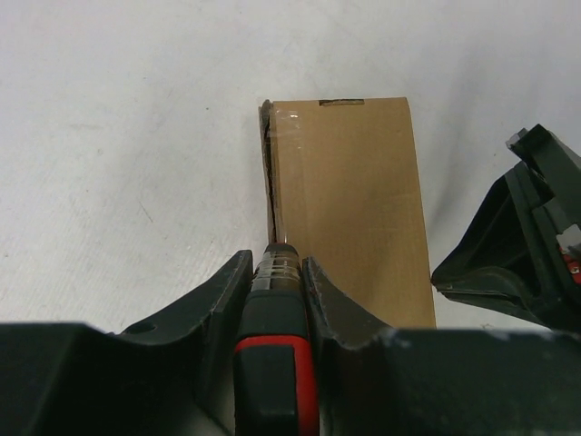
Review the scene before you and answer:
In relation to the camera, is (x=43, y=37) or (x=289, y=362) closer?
(x=289, y=362)

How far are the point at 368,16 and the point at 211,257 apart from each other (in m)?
0.24

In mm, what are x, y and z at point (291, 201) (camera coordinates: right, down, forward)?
(2, -14, 237)

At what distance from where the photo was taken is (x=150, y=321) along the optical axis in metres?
0.08

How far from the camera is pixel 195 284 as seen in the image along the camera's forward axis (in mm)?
261

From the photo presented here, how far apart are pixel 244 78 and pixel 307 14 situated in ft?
0.26

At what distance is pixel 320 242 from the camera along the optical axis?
23.3 cm

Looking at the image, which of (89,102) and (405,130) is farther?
(89,102)

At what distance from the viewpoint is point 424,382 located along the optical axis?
0.03m

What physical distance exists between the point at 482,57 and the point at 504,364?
34.3cm

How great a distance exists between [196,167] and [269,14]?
0.14 meters

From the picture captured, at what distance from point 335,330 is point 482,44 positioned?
328 millimetres

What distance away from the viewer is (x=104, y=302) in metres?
0.26

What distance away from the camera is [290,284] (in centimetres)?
11.1

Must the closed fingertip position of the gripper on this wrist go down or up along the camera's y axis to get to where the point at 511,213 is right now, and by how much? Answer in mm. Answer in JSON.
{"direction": "up", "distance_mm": 21}

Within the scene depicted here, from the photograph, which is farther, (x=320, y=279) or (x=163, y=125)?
(x=163, y=125)

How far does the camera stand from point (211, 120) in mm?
278

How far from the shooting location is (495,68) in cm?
30.1

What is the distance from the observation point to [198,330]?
72mm

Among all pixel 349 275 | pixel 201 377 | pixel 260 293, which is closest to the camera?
pixel 201 377

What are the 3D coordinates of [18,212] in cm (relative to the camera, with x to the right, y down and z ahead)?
(-19.8, -0.7, 25.9)

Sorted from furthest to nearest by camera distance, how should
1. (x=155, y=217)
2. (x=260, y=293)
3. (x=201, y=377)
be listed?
1. (x=155, y=217)
2. (x=260, y=293)
3. (x=201, y=377)

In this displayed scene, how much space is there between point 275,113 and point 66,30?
0.19 metres

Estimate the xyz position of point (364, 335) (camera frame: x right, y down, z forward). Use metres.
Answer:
(0.015, 0.023, 0.071)

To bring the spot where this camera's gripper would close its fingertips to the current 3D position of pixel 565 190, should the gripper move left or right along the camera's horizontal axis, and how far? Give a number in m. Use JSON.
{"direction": "right", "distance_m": 0.103}

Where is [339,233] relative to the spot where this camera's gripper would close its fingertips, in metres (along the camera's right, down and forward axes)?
(0.038, -0.009, 0.084)

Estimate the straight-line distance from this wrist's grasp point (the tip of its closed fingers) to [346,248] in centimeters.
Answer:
9.4
